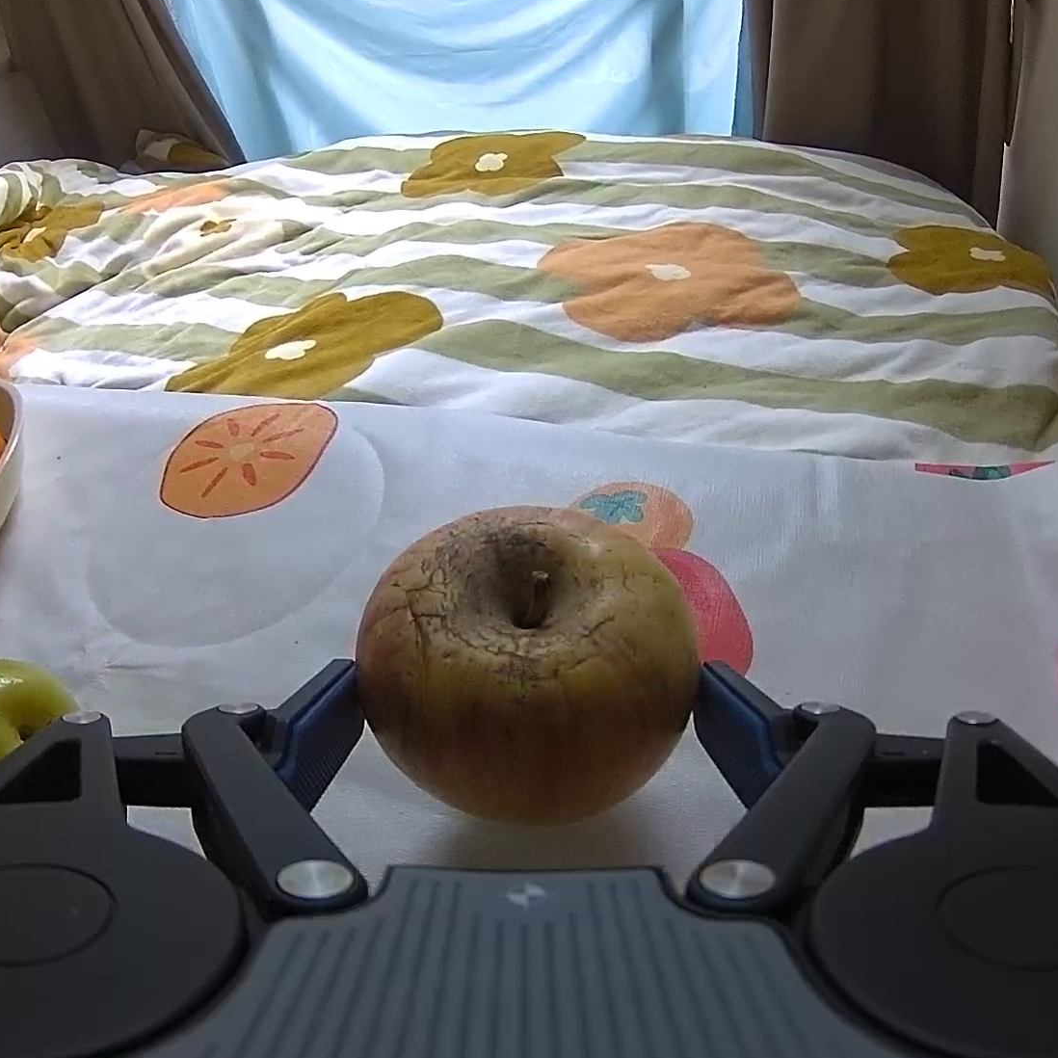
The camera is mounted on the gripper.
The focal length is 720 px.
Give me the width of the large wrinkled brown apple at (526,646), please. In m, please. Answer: 0.060 metres
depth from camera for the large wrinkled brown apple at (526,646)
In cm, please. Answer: 11.6 centimetres
